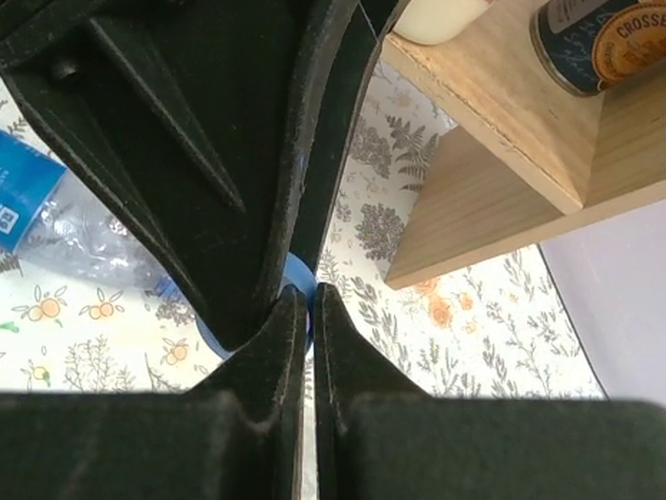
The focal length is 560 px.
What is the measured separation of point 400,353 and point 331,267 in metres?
0.101

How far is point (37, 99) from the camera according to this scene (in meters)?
0.103

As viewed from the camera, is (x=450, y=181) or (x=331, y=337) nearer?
(x=331, y=337)

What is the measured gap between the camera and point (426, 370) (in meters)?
0.527

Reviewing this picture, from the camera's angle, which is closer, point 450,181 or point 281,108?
point 281,108

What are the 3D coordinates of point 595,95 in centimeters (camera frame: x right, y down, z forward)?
(18.0, -10.7, 38.6)

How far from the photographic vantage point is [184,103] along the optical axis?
0.356ft

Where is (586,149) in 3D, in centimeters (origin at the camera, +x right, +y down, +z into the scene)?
(16.8, -6.7, 37.3)

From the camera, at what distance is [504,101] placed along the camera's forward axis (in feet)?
1.123

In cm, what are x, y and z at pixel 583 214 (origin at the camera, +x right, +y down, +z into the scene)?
(15.8, -2.3, 35.7)

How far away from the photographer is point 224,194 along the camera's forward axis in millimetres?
113

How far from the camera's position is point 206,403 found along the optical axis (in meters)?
0.035

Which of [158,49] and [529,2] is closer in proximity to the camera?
[158,49]

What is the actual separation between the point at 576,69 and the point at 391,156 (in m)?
0.235

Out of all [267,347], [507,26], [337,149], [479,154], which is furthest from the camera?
[479,154]

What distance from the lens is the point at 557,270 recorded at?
66.9 centimetres

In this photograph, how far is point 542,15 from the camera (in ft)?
1.229

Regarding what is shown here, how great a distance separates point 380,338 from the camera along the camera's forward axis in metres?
0.510

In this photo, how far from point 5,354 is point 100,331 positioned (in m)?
0.060

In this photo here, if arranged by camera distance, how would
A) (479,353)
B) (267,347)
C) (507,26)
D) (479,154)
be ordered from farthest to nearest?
(479,353) > (479,154) > (507,26) > (267,347)

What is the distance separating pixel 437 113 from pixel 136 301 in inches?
15.50

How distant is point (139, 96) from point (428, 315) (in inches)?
18.35

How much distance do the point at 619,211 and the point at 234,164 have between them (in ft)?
0.989
